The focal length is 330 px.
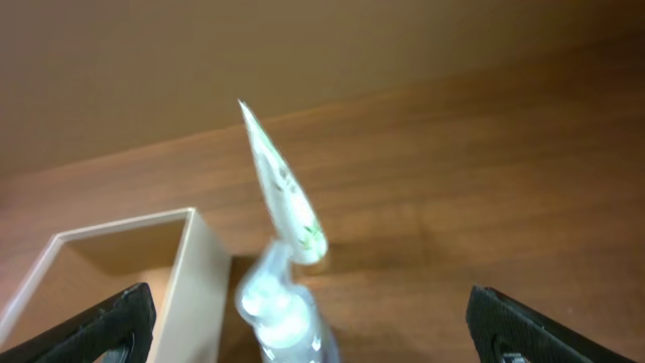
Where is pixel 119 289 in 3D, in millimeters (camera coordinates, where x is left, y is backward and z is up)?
(273, -442, -149)

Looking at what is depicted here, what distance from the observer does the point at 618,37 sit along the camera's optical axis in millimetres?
571

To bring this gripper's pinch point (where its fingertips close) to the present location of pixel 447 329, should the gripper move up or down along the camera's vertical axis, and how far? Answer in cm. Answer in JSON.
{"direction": "down", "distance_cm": 10.9}

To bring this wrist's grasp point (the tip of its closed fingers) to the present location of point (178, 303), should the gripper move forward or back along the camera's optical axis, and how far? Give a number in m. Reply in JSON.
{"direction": "forward", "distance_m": 0.211}

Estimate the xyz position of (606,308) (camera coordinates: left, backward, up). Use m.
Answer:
(-0.261, -0.295, -0.116)

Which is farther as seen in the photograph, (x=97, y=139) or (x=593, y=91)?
(x=97, y=139)

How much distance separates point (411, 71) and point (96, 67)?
57.2 centimetres

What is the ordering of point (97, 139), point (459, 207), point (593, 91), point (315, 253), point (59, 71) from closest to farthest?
point (315, 253) → point (459, 207) → point (593, 91) → point (59, 71) → point (97, 139)

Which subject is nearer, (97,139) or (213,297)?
(213,297)

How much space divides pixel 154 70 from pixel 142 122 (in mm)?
124

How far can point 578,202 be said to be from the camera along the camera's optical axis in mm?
374

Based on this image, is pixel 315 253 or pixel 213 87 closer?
pixel 315 253

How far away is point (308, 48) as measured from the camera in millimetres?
573

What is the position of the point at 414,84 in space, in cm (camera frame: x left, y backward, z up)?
(-18.1, -61.9, 18.3)

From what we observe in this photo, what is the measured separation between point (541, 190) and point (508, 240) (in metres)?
0.089

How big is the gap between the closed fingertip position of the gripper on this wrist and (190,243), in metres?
0.288

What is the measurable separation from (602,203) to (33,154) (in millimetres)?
998

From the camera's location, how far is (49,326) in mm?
360

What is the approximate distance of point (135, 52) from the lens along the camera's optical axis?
22.26 inches

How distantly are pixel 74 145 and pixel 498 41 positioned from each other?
865 mm

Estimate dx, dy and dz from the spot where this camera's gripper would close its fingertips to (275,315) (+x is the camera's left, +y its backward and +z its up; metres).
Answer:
(0.027, -0.111, -0.050)

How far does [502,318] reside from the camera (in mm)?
79

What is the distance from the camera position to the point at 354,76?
609mm

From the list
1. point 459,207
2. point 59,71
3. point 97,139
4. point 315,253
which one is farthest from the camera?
point 97,139

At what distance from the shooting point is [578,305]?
30.2 centimetres

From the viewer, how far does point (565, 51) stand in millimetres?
581

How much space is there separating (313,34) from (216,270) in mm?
410
